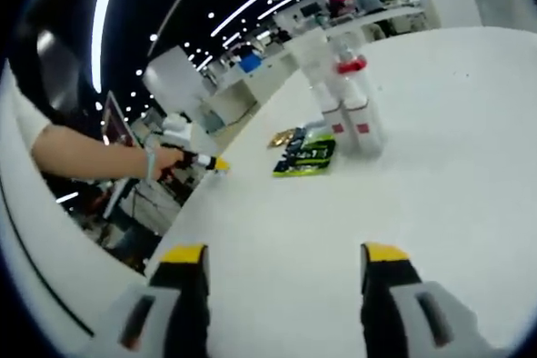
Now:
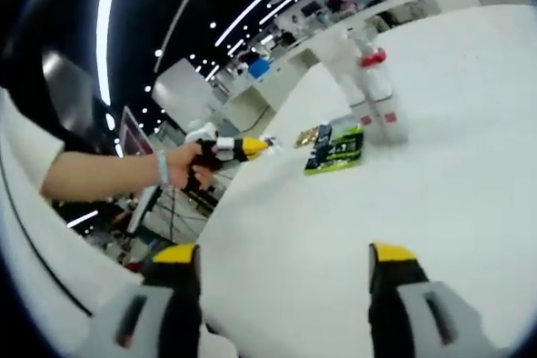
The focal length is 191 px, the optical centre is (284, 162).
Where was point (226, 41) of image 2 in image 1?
[222, 32]
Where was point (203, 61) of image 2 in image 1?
[196, 50]
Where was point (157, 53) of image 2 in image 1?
[152, 37]
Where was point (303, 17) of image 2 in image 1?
[303, 17]
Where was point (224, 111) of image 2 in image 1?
[212, 102]
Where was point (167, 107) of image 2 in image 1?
[156, 93]
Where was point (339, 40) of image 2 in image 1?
[317, 44]
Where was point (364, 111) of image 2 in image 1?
[337, 119]
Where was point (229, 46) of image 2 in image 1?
[225, 38]
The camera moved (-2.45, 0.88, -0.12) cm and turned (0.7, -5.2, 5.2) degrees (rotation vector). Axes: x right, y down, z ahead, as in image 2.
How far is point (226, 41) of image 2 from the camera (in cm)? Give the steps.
In image 1: (222, 32)
Lens distortion: too large to triangulate
Estimated depth ≈ 447.9 cm
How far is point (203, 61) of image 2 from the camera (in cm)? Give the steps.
In image 1: (196, 50)
Lens distortion: too large to triangulate
Estimated depth ≈ 434.5 cm
